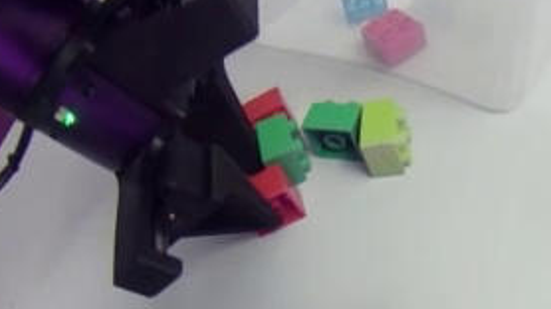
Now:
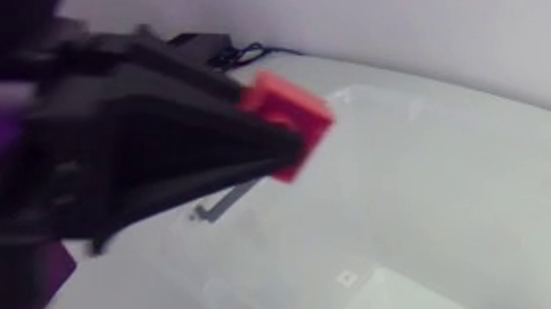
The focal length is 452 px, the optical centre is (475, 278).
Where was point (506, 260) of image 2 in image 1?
out of view
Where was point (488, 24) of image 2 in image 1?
out of view
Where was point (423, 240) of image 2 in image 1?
out of view
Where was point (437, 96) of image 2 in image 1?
out of view
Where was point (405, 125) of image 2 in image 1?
out of view
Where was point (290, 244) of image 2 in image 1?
out of view
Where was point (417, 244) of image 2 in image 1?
out of view
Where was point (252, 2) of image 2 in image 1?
out of view
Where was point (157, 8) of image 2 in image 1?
out of view
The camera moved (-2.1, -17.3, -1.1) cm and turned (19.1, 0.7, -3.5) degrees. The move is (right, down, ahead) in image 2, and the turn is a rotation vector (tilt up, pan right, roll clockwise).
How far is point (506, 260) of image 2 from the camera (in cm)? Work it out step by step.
Same point in image 1: out of view, so can't triangulate
Estimated depth ≈ 33.4 cm
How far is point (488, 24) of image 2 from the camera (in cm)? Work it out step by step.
Same point in image 1: out of view, so can't triangulate
Estimated depth ≈ 56.0 cm
